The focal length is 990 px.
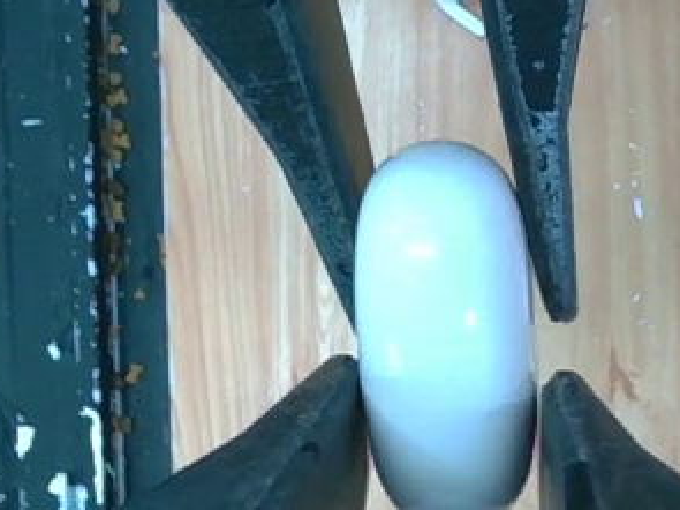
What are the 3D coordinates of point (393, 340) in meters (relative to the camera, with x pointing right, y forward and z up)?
(0.007, 0.128, -0.011)

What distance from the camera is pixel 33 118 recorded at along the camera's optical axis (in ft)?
1.57

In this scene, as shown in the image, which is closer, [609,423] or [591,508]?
[591,508]

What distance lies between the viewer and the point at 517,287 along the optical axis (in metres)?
0.13

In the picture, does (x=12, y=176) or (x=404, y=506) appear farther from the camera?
(x=12, y=176)

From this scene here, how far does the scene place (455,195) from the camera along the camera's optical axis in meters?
0.13

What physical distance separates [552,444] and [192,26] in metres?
0.07

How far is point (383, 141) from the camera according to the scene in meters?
0.44

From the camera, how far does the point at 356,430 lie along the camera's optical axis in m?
0.14

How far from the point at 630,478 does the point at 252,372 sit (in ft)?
1.22

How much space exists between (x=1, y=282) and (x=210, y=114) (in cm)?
12.6

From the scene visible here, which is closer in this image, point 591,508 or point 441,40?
point 591,508

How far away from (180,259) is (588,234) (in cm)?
18.3

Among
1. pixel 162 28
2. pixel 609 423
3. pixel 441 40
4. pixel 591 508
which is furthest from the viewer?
pixel 162 28

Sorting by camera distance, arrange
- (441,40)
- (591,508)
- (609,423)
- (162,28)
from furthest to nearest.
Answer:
(162,28)
(441,40)
(609,423)
(591,508)

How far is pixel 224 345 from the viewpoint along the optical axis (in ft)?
1.51

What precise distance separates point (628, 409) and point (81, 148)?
0.895 ft

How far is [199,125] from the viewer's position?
0.46 metres

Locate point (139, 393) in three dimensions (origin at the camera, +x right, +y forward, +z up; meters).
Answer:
(-0.091, 0.478, -0.064)

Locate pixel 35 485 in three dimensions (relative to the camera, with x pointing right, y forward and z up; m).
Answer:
(-0.139, 0.485, -0.107)

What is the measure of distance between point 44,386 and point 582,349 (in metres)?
0.25

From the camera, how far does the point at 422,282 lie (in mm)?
126

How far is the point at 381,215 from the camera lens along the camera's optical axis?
0.427 feet
